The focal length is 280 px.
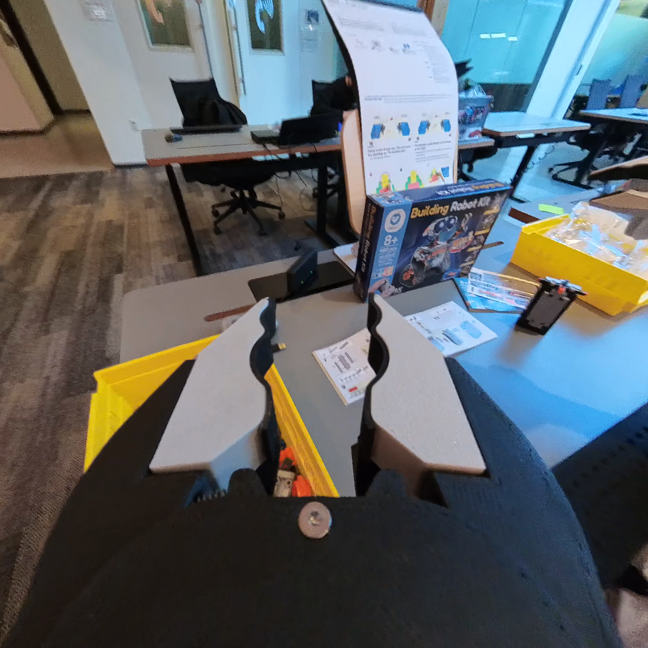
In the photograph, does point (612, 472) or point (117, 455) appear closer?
point (117, 455)

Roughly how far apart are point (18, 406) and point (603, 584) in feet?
6.033

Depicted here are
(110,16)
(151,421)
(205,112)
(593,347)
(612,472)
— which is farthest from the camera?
(110,16)

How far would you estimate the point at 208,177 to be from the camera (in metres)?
1.542

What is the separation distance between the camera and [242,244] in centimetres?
230.0

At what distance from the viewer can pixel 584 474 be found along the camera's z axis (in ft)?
1.220

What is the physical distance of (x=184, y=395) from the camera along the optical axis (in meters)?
0.080

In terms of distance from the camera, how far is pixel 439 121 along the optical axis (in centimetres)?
62.8

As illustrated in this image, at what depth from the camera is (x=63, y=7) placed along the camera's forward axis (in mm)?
2717

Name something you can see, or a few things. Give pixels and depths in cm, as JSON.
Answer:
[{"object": "black part assembly", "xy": [547, 307], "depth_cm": 55.2}, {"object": "blue robot kit box", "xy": [427, 238], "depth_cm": 58.8}, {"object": "grey table", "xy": [532, 369], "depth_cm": 52.3}, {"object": "board", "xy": [405, 97], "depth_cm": 56.8}]

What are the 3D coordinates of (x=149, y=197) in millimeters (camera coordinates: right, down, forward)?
(-1865, -1351, 2986)

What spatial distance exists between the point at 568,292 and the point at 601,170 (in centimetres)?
30.3

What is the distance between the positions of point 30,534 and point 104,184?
142.01 inches

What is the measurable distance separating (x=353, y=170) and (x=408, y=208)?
0.458ft

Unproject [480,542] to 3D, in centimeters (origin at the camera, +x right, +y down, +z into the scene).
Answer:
(2.6, 3.7, 4.7)

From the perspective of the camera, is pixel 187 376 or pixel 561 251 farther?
pixel 561 251

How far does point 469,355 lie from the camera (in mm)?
543

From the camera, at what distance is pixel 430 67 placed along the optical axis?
0.589 metres
